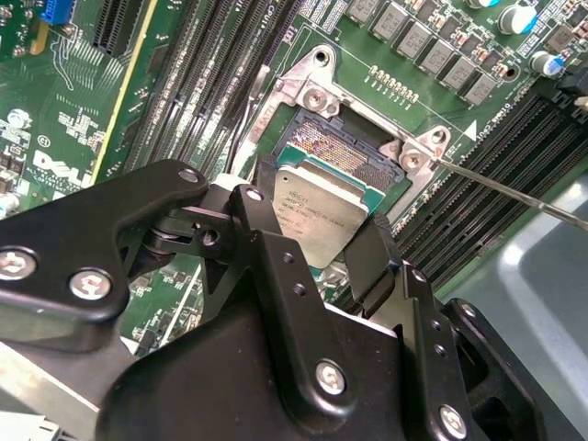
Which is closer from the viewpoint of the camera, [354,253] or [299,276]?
[299,276]

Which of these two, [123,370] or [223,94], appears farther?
[223,94]

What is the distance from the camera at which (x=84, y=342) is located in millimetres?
61

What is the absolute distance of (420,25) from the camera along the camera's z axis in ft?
0.39

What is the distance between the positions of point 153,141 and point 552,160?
0.16 metres

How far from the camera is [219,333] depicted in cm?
6.9

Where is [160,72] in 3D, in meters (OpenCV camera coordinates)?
(-0.049, -0.054, 0.133)

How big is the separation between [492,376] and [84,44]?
172mm

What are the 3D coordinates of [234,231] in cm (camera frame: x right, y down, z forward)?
(-1.7, 0.4, 10.8)

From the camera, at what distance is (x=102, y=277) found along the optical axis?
0.07 m

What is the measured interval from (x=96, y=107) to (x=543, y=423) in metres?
0.17

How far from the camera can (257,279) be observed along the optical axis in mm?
84

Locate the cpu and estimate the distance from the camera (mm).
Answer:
(322, 210), 146 mm

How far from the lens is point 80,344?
6.0 centimetres

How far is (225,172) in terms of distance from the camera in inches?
6.08

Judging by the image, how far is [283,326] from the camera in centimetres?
6.9

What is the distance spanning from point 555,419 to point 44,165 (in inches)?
7.83

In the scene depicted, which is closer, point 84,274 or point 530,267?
point 84,274
